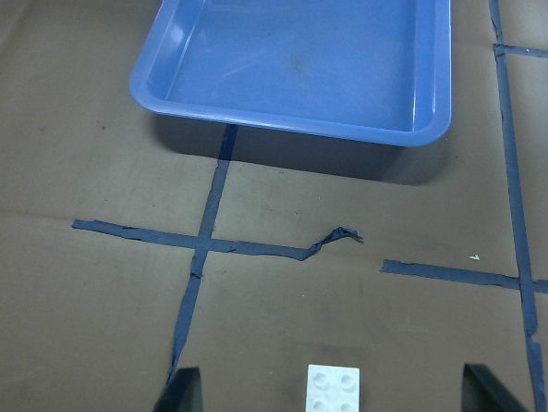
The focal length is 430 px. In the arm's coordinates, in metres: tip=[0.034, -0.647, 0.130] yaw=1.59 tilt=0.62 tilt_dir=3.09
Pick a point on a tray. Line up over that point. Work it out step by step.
Tray: pixel (356, 69)
Going straight down, the gripper lands at: (312, 409)
Error right in the image ≈ 0.052 m
Error up in the image ≈ 0.293 m
Image right, in the arm's axes = (cos(yaw), sin(yaw)) = (cos(1.59), sin(1.59)) = (-0.019, 1.000)
Image up, in the arm's axes = (-sin(yaw), cos(yaw)) = (-1.000, -0.019)
Move = error right * image right + error up * image up = 0.052 * (-0.019, 1.000) + 0.293 * (-1.000, -0.019) = (-0.294, 0.046) m
Target = tip + move = (0.034, -0.647) + (-0.294, 0.046) = (-0.260, -0.601) m
Distance to move = sqrt((-0.294)^2 + 0.046^2) = 0.298 m
Lined up to begin with (within 0.02 m)? 0.298 >= 0.02, so no
